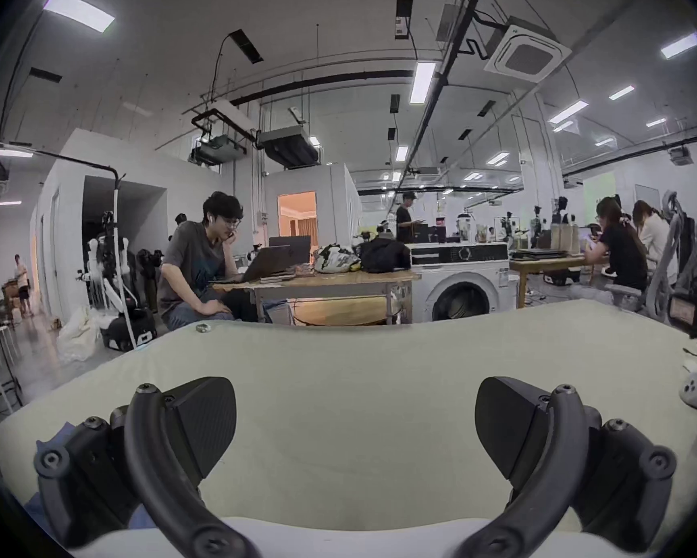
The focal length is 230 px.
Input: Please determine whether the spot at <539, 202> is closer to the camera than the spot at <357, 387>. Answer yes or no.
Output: No
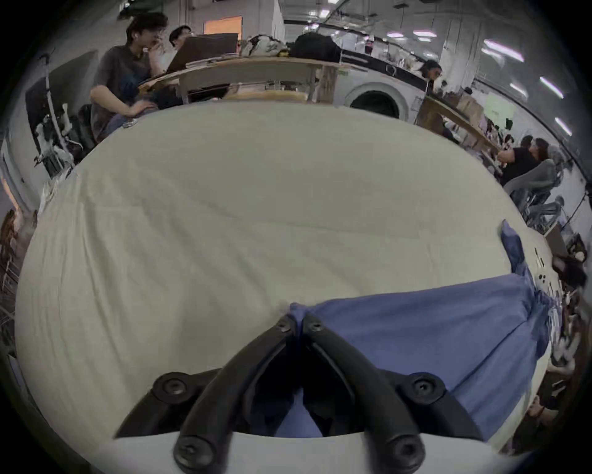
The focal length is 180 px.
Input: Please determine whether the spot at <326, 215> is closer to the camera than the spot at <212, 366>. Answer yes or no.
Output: No
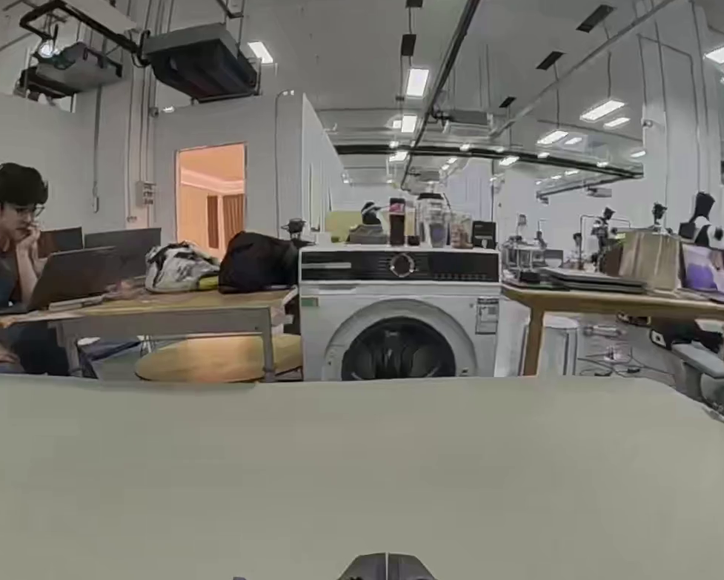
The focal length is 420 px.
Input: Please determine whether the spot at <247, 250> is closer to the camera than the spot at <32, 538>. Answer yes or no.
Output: No
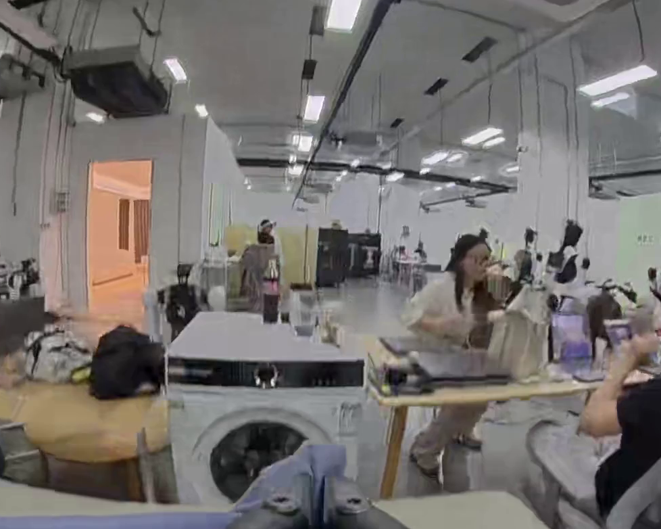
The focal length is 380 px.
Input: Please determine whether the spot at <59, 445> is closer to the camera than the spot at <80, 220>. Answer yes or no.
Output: Yes
